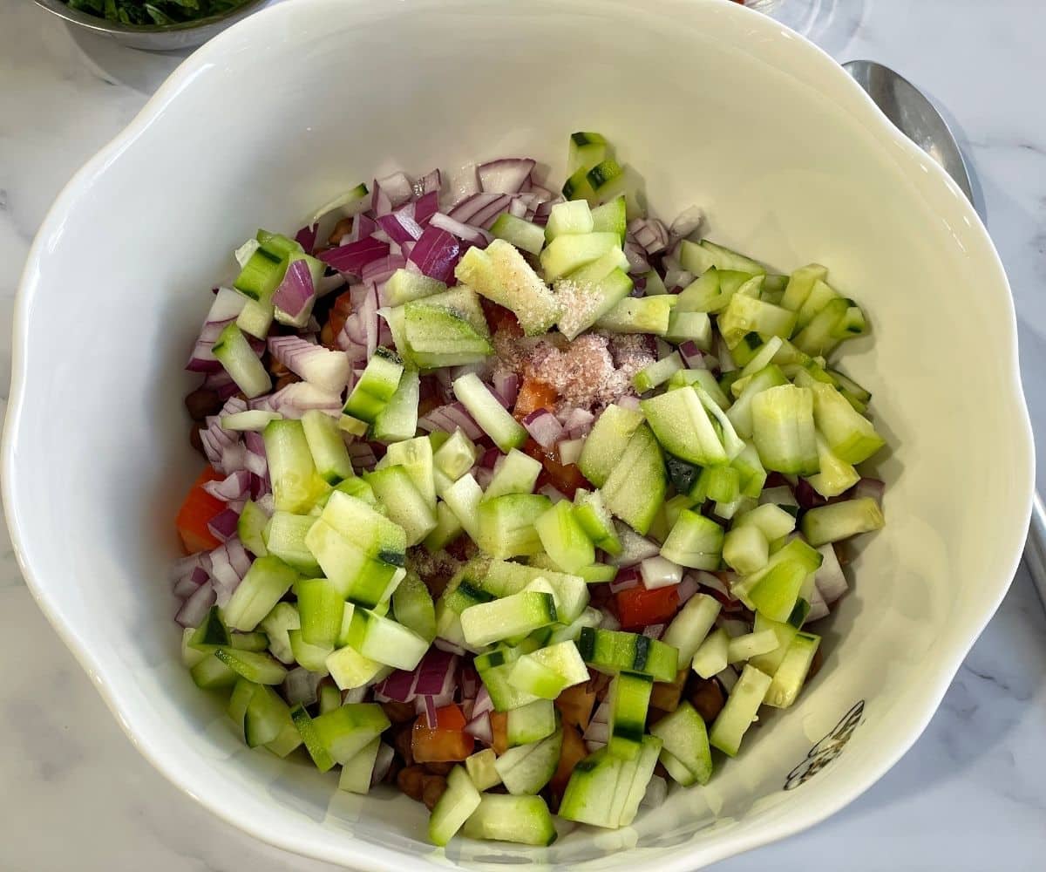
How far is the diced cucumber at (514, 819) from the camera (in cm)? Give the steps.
Endpoints: (462, 825), (556, 835)
Real span: about 2.3 cm
Span in pixels = sqrt((556 - 462)^2 + (835 - 825)^2) = 95 px
Focal length: about 1030 px
Depth = focal length * real span / span in pixels = 1030 * 2.3 / 95 = 24.9 cm
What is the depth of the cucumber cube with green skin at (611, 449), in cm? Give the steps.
Endpoints: (639, 407), (593, 485)
Real span: about 2.3 cm
Span in pixels = sqrt((639 - 593)^2 + (485 - 407)^2) = 91 px
Depth = focal length * real span / span in pixels = 1030 * 2.3 / 91 = 26.0 cm
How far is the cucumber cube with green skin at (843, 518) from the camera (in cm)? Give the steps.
Endpoints: (801, 531), (881, 509)
Real span: about 2.2 cm
Span in pixels = sqrt((881 - 801)^2 + (531 - 509)^2) = 83 px
Depth = focal length * real span / span in pixels = 1030 * 2.2 / 83 = 27.3 cm
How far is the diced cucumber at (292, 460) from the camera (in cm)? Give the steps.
Endpoints: (287, 419), (304, 514)
Real span: about 2.4 cm
Span in pixels = sqrt((304 - 287)^2 + (514 - 419)^2) = 97 px
Depth = focal length * real span / span in pixels = 1030 * 2.4 / 97 = 25.5 cm
